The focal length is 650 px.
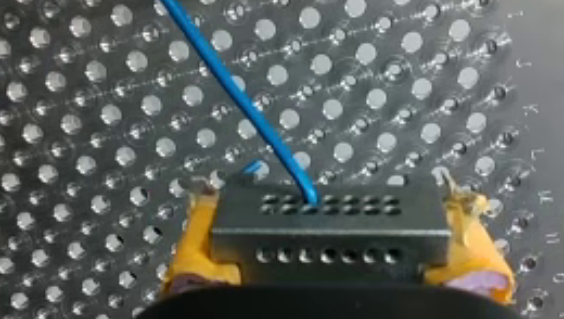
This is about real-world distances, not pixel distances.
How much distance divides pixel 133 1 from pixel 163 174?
0.079 meters

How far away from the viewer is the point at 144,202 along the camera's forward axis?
31.8cm

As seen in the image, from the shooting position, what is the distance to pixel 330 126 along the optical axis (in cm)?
29.2

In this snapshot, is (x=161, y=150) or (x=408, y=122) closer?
(x=408, y=122)

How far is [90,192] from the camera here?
1.053 ft

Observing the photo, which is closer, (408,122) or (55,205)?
(408,122)

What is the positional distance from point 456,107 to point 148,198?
0.151 meters

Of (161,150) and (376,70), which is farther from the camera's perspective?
(161,150)

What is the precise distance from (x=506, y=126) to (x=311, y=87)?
0.287ft

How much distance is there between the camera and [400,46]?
0.910 ft

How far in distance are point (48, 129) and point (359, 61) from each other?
0.149m

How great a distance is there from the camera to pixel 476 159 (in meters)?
0.284

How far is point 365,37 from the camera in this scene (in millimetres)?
279

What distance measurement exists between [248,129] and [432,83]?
0.085 metres

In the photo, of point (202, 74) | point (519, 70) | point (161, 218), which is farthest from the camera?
point (161, 218)

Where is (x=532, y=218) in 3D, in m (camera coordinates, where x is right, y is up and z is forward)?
(0.113, -0.026, 0.287)

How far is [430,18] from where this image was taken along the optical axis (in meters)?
0.272

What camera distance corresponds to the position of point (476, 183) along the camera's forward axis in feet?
0.944

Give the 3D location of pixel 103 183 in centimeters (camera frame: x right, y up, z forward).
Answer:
(-8.5, -1.2, 31.8)

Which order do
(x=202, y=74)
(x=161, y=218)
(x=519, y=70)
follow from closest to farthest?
(x=519, y=70)
(x=202, y=74)
(x=161, y=218)

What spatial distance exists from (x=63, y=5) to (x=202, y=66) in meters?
0.066

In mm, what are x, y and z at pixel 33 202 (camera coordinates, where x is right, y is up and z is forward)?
(-121, -21, 328)

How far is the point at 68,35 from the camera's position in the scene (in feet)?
0.990
